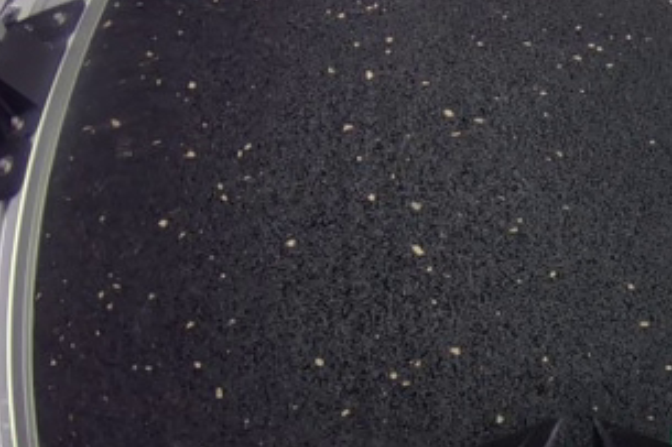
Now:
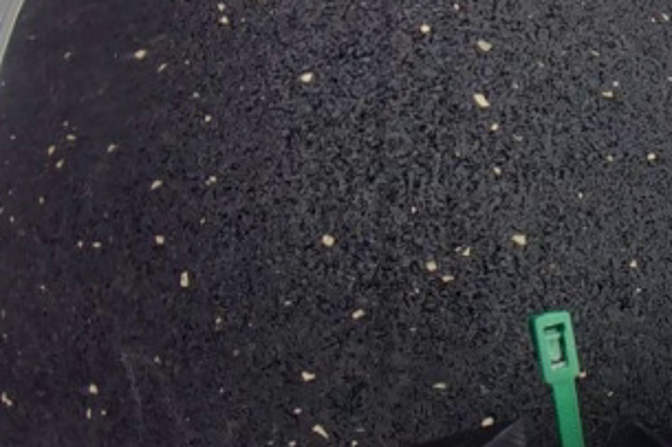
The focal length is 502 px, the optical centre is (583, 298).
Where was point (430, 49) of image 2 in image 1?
[377, 213]
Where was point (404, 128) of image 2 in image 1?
[364, 277]
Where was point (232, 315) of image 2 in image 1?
[256, 417]
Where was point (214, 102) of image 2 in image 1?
[226, 263]
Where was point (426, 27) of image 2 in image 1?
[372, 196]
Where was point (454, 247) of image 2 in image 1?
[409, 361]
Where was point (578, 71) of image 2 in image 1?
[489, 215]
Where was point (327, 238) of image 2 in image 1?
[318, 361]
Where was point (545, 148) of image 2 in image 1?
[468, 280]
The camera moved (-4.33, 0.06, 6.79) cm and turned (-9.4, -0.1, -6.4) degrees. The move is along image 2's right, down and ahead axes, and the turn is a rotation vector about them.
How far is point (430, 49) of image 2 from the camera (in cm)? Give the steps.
Same point in image 1: (377, 213)
Lens distortion: too large to triangulate
Depth by eye ≈ 17.9 cm
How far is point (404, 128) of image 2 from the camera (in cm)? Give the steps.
Same point in image 1: (364, 277)
Lens distortion: too large to triangulate
Depth by eye ≈ 17.5 cm
